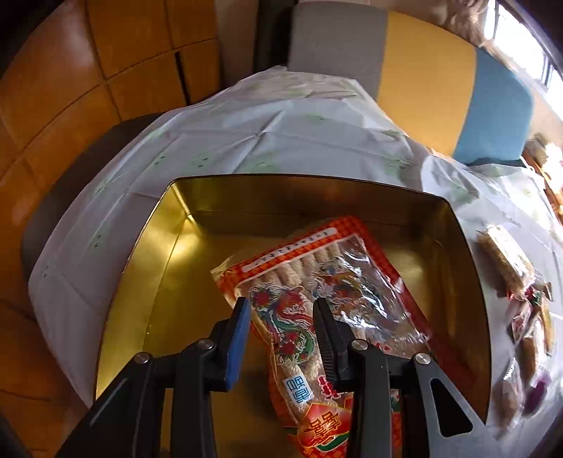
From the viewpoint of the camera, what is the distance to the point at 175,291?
0.18m

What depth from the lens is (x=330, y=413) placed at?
0.11 meters

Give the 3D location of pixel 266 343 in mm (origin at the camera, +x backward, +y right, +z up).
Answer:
(-136, -9, -66)

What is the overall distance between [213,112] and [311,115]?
0.20 meters

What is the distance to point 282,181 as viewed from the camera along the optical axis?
18.4 cm

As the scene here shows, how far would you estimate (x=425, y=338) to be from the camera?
0.14 metres

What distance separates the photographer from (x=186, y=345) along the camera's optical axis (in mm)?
155

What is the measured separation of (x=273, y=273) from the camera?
0.17m

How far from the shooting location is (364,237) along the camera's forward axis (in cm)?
18.3

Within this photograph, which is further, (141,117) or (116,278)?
(141,117)

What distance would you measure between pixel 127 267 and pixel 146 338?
6.8 centimetres

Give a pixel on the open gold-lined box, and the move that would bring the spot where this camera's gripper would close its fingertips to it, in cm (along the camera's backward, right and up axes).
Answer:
(151,267), offset (-3.8, -11.4, 1.6)

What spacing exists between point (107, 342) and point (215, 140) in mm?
316

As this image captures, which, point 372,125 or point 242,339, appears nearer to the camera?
point 242,339

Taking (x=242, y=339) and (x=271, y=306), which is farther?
(x=271, y=306)

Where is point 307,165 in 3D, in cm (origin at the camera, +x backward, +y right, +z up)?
(-26.1, 3.6, 10.2)

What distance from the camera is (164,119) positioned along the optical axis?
0.39 metres

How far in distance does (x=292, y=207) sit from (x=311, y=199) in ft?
0.07
